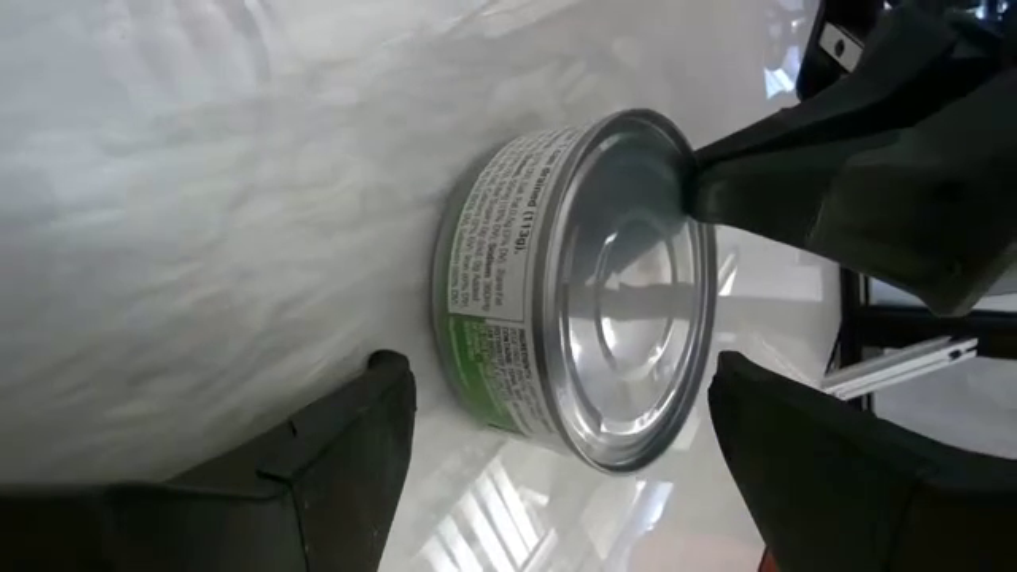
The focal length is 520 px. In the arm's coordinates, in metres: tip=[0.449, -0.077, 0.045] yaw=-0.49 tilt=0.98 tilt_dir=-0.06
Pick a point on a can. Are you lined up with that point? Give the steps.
Can: at (579, 310)
Going straight down, the gripper lands at: (560, 381)
Error right in the image ≈ -0.001 m
Error up in the image ≈ 0.015 m
Image right, in the arm's axes = (cos(yaw), sin(yaw)) = (cos(-0.49), sin(-0.49)) = (0.882, -0.471)
Image up, in the arm's axes = (-sin(yaw), cos(yaw)) = (0.471, 0.882)
Move = error right × image right + error up × image up = -0.001 × (0.882, -0.471) + 0.015 × (0.471, 0.882) = (0.006, 0.014) m
New position = tip + move = (0.449, -0.077) + (0.006, 0.014) = (0.455, -0.063) m
Length of the move = √(0.006² + 0.014²) = 0.015 m
Lined up (within 0.02 m)? 0.015 < 0.02, so yes
